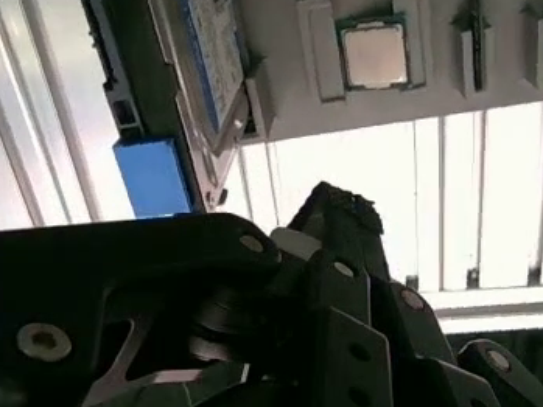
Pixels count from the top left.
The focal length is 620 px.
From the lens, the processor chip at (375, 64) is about 32.1cm away.
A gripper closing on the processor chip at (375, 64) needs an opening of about 3.1cm.
